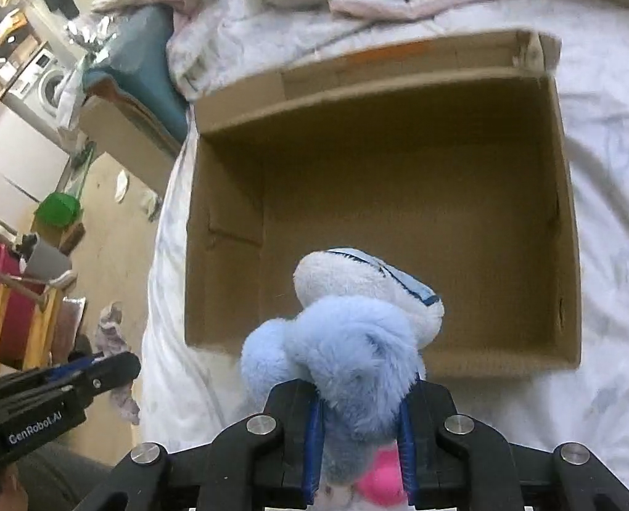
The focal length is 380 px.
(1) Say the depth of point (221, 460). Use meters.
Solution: 0.066
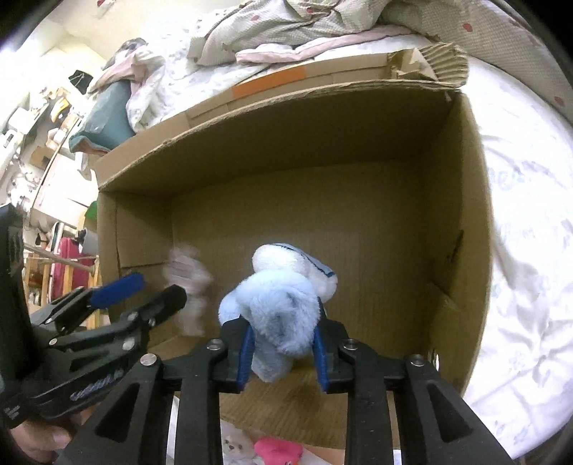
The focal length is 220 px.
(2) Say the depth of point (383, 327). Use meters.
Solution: 0.164
